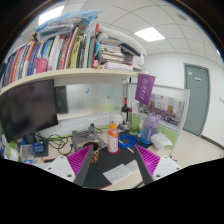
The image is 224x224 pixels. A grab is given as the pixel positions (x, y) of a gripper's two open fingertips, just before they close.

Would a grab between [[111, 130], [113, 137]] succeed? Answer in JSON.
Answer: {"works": false, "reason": "finger_hits_object"}

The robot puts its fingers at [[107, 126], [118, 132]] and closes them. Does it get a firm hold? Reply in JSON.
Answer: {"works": true}

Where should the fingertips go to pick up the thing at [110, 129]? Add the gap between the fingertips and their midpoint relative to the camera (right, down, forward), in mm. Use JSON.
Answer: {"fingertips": [[105, 128], [120, 128]], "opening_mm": 83, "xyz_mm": [2, 96, 485]}

